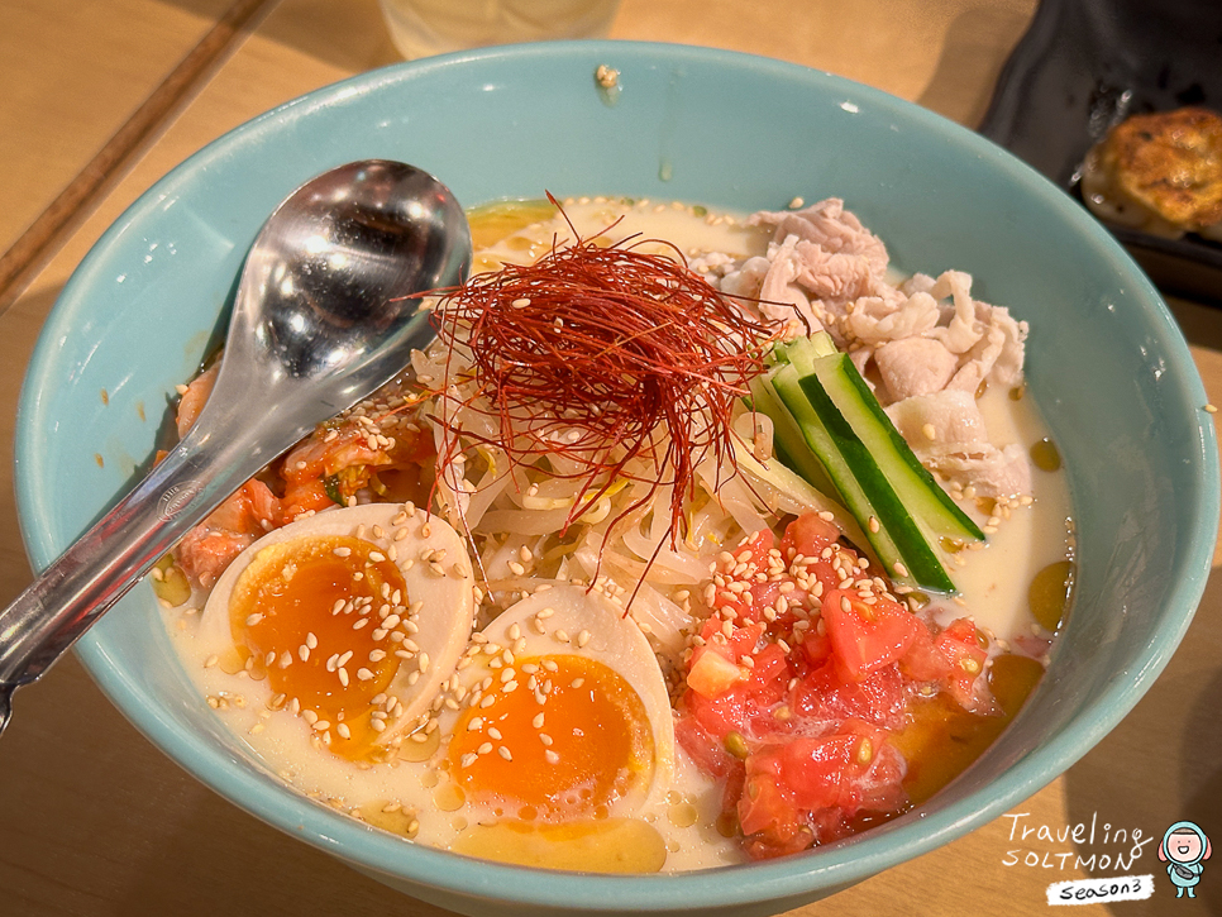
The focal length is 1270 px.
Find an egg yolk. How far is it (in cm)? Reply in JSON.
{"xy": [323, 631], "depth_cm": 21.5}
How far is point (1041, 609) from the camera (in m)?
0.234
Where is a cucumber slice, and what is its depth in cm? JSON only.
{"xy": [862, 485], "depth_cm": 23.1}
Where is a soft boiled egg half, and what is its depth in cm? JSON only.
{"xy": [561, 736], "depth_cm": 20.5}
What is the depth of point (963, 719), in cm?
21.9
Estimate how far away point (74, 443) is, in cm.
21.6
